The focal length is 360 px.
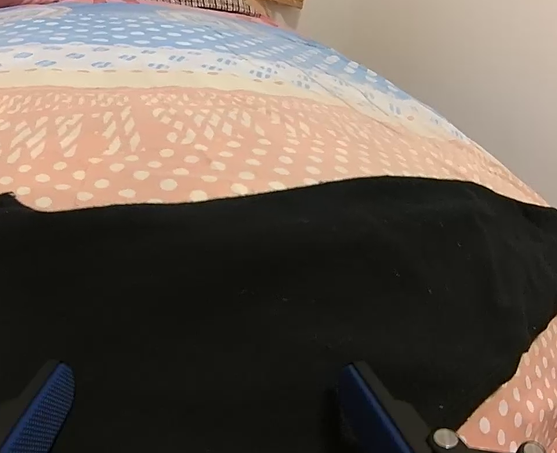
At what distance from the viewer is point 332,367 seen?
0.12 m

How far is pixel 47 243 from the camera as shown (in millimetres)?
118

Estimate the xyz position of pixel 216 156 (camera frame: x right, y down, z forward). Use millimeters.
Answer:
(-40, -47, 234)

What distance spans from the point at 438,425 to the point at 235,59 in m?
0.55

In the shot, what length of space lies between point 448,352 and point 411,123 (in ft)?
1.69

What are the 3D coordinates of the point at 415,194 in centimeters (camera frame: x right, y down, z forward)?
(8.9, -2.2, 21.9)

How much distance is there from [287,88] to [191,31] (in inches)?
14.62

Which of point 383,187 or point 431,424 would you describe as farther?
point 383,187

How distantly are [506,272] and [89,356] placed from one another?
25.5 centimetres

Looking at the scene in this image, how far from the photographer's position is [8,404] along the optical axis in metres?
0.06

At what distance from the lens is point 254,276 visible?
0.14 m

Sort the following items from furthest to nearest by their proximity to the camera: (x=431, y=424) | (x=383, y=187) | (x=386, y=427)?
1. (x=383, y=187)
2. (x=431, y=424)
3. (x=386, y=427)

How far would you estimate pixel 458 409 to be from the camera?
13.1cm

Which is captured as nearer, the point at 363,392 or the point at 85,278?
the point at 363,392

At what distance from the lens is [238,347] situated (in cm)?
11.8

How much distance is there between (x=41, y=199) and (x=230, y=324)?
0.13m

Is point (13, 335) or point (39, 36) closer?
point (13, 335)

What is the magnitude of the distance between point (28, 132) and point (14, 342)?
7.59 inches

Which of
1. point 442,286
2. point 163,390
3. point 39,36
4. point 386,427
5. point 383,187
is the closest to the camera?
point 386,427

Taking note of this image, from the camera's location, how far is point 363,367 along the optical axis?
0.345 feet

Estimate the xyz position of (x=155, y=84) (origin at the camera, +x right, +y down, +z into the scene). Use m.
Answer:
(-0.124, -0.156, 0.347)

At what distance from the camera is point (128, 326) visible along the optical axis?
11.0cm

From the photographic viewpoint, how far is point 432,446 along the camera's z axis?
0.07m
